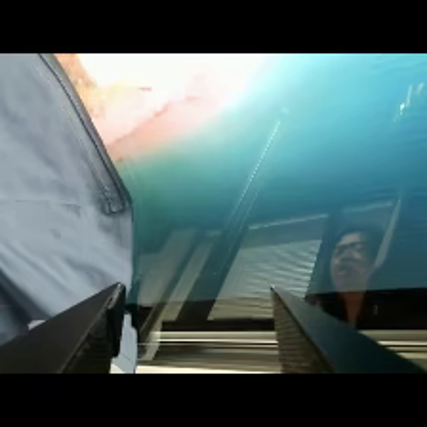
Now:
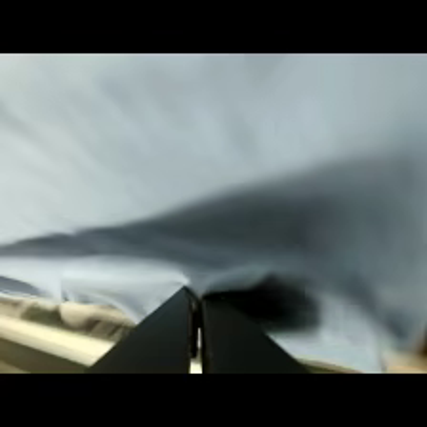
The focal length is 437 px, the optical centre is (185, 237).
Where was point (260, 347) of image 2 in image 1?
on the gripper
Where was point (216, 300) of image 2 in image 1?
on the gripper
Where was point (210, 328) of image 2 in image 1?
on the gripper
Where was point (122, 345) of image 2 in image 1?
on the gripper
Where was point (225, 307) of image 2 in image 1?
on the gripper
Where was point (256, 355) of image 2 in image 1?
on the gripper
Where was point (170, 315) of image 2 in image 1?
on the gripper
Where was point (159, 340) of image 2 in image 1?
on the gripper
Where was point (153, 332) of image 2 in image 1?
on the gripper
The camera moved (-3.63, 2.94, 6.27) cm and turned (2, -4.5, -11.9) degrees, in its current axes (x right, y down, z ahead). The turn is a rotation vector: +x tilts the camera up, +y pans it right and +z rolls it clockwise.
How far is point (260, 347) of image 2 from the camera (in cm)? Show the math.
Same point in image 1: it moves with the camera, so can't triangulate
Depth by eye ≈ 11.1 cm
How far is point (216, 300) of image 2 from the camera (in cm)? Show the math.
Same point in image 1: it moves with the camera, so can't triangulate
Depth by eye ≈ 14.8 cm
